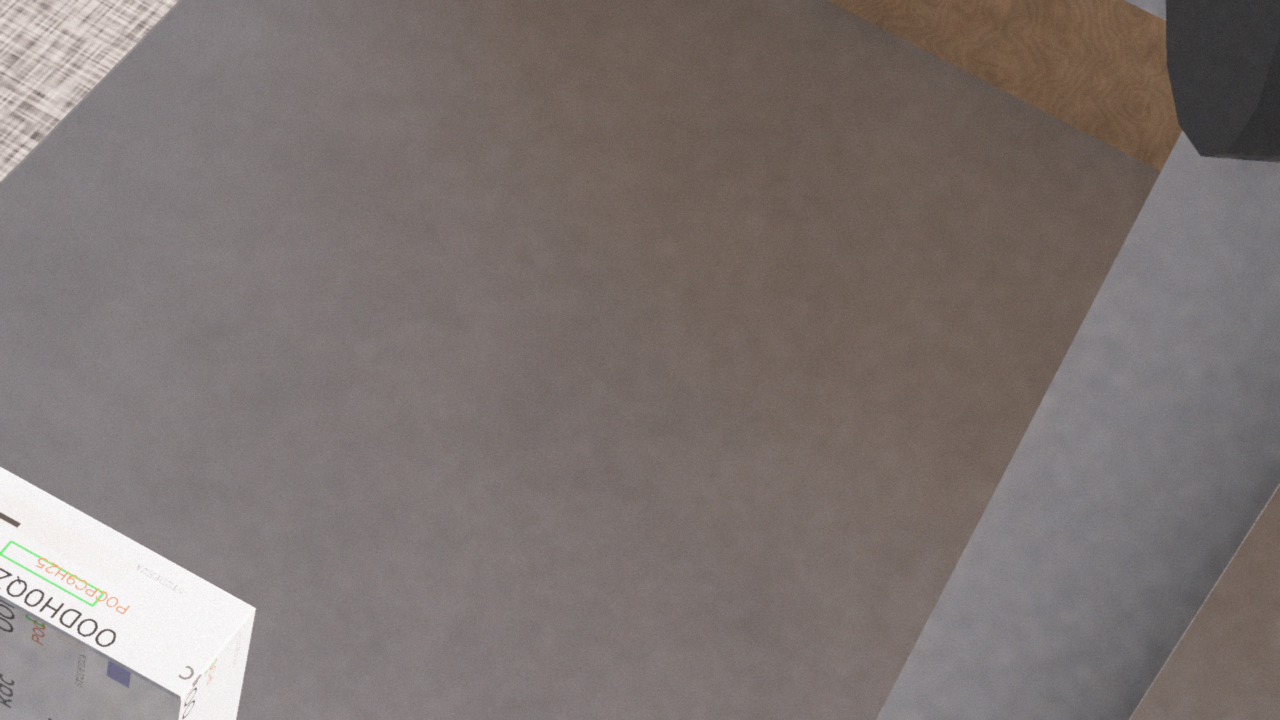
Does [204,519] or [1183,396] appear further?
[204,519]

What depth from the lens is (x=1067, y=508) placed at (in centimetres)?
76.1

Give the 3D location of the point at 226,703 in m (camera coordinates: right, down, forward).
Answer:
(-0.118, 0.098, 1.121)

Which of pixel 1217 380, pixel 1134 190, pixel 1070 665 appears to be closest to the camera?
pixel 1217 380

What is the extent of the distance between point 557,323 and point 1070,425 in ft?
2.269

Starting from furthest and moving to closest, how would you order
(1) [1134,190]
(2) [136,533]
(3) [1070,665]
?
(1) [1134,190] → (2) [136,533] → (3) [1070,665]

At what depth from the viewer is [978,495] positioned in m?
1.415

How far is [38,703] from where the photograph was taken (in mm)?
1111

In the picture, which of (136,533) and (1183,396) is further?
(136,533)

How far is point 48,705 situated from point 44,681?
0.010 m

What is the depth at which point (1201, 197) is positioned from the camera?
68.3cm

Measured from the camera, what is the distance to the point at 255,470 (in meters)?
1.363

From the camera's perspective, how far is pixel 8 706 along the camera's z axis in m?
1.119

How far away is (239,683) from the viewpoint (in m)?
1.123

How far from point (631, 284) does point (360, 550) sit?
166 millimetres

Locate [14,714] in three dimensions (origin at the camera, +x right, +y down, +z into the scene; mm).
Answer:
(-178, 101, 1120)

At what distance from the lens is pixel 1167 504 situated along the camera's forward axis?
2.441 feet

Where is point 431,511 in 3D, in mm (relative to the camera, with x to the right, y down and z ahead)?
(-72, 52, 1365)

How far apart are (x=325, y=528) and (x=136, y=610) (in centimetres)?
26.4

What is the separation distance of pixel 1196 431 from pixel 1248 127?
0.356ft

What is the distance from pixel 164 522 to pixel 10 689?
23.2 cm

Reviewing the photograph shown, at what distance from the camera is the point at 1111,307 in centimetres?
72.5
